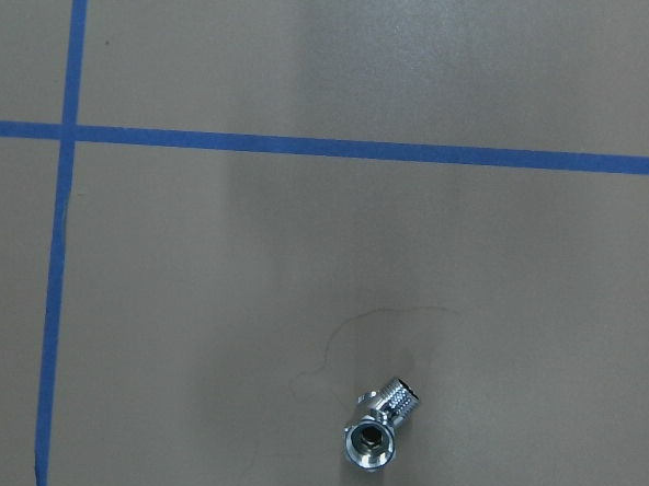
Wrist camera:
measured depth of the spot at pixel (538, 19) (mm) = 286
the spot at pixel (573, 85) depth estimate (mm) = 284
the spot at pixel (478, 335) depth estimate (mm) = 290
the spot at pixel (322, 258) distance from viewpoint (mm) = 301
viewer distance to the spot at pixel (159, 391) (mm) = 313
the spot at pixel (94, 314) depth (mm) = 318
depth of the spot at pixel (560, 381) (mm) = 285
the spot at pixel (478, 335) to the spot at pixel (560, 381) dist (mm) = 52
